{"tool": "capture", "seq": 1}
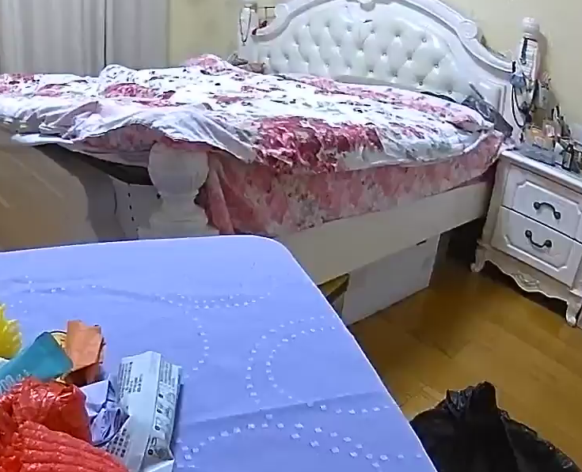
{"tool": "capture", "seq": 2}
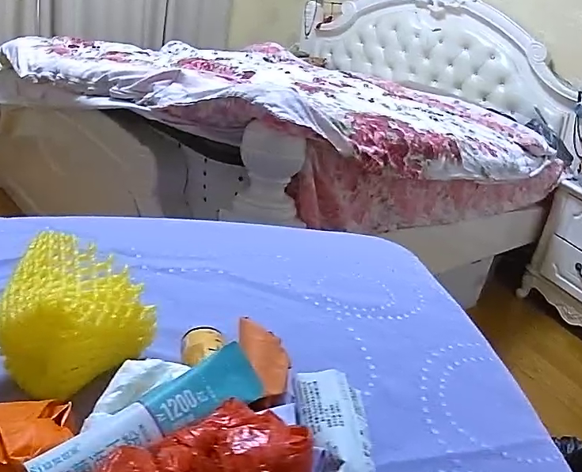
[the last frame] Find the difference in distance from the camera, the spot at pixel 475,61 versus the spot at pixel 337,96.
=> roughly 119 centimeters
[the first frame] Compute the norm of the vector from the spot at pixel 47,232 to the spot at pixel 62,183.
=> roughly 21 centimeters
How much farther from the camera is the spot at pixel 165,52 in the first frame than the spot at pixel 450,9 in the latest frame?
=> 98 centimeters
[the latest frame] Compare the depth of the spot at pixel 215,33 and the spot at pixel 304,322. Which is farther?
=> the spot at pixel 215,33
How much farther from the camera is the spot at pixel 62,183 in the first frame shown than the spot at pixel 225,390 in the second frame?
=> 82 centimeters
